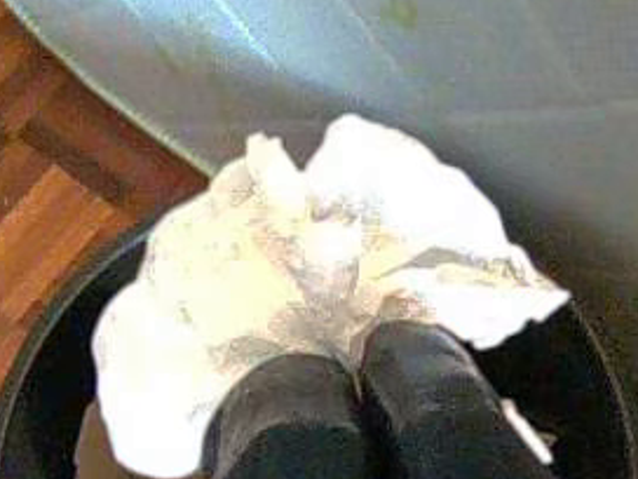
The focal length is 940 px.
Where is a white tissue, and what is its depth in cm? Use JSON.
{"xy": [287, 259], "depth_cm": 11.1}
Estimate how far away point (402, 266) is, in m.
0.11
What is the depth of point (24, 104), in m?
0.80
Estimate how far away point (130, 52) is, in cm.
63.7
